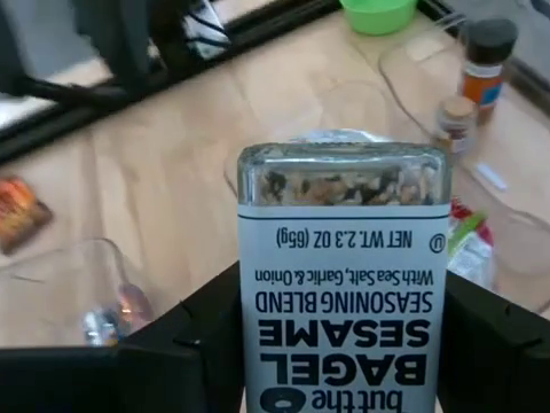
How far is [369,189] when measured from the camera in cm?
7.1

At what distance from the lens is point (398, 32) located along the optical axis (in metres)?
0.54

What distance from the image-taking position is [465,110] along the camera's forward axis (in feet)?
1.20

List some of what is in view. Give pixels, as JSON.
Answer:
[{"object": "clear seasoning jar", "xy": [344, 288]}]

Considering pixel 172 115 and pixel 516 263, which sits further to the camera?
pixel 172 115

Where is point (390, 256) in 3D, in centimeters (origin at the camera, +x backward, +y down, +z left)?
(-7.2, 1.0, -2.3)

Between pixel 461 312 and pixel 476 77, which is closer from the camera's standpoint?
pixel 461 312

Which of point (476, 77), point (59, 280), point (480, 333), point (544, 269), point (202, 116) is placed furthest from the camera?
point (202, 116)

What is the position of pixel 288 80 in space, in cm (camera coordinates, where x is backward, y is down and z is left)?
(-54.6, -18.5, -2.0)

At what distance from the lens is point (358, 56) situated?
537 millimetres

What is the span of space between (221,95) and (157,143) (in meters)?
0.12

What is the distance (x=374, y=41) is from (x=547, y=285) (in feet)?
1.31

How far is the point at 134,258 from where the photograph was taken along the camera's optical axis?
1.480 feet

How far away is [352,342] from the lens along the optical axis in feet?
0.25

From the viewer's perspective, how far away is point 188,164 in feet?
1.67

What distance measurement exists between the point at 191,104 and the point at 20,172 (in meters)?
0.29

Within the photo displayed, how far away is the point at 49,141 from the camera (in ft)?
1.99

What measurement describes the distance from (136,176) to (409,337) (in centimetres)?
50.3
